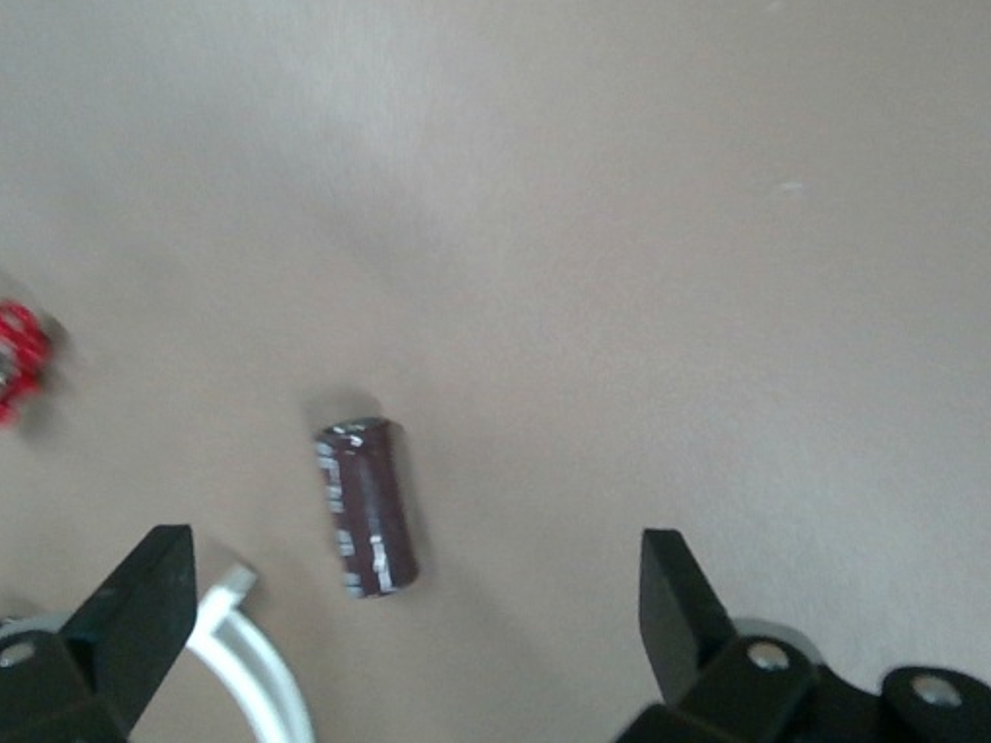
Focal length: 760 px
| the electrolytic capacitor seen at <365, 506> est. width (cm) | 2.6 |
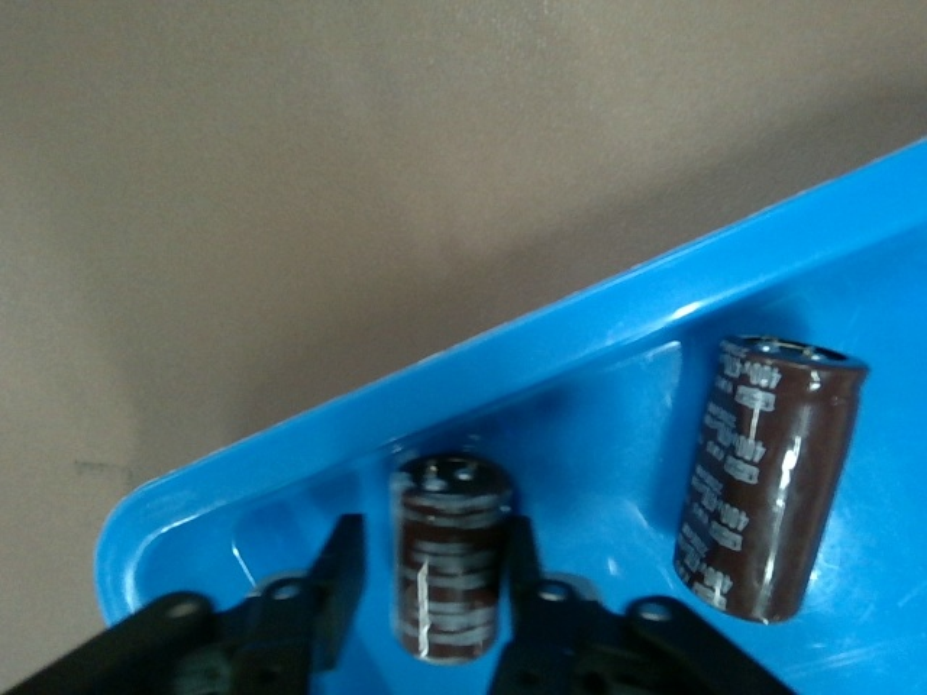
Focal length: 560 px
| the brown capacitor seen at <448, 558> est. width (cm) | 2.7 |
